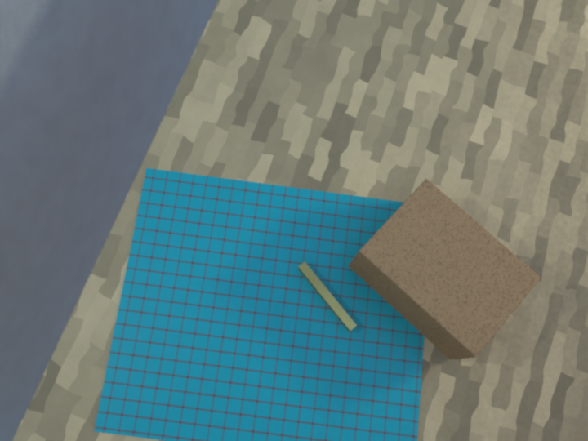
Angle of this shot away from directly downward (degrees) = 15
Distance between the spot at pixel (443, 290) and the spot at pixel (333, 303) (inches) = 5
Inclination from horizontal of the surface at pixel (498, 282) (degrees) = 0
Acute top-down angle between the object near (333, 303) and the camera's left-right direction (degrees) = 51
